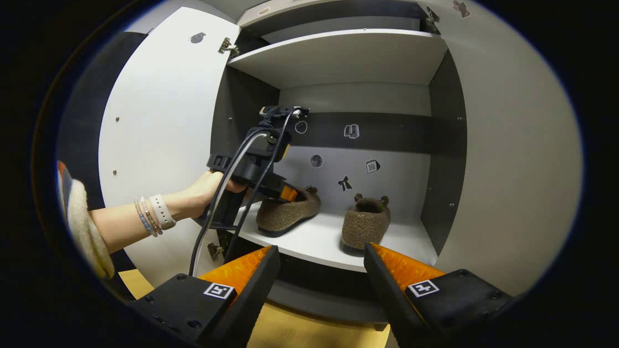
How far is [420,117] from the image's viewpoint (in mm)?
392

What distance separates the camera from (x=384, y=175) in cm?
45.6

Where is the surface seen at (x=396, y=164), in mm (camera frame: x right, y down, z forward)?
(236, -30, 438)

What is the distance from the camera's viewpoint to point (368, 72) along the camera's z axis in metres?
0.374

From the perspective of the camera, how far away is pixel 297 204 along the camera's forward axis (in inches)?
14.49

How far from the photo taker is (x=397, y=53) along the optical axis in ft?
0.826

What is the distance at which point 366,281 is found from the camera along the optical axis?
390 mm

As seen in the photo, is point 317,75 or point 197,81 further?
point 317,75

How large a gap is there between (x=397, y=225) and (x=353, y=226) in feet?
0.609

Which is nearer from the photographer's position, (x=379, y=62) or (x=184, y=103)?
(x=184, y=103)

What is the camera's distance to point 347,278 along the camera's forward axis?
411mm

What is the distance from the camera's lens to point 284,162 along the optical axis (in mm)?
585

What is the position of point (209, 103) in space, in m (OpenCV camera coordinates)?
(-0.232, -0.179, 0.324)

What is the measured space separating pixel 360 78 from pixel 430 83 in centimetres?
20.4

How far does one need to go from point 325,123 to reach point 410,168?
0.289 metres

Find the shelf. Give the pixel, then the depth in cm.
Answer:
(318, 240), 32.6 cm

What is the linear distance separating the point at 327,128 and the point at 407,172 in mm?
276

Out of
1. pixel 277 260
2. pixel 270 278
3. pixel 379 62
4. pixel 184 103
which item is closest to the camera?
pixel 270 278
